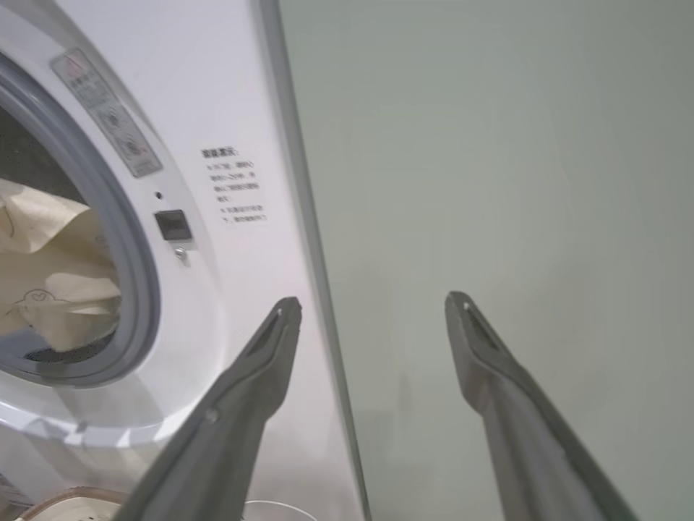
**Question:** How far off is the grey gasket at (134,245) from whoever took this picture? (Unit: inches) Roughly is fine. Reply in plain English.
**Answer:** The grey gasket at (134,245) appears at a camera distance of 11 in.

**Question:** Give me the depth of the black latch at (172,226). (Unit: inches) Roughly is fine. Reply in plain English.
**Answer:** Relative to the camera, the black latch at (172,226) sits at a depth of 10 in.

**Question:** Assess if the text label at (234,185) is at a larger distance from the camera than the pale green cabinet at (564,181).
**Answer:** yes

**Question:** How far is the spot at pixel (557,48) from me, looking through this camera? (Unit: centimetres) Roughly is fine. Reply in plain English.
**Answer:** Relative to the camera, the spot at pixel (557,48) sits at a depth of 16 cm.

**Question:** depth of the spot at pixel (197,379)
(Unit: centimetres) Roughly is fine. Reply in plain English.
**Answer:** The spot at pixel (197,379) sits 34 cm from the camera.

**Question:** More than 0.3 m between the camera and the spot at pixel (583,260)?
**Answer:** no

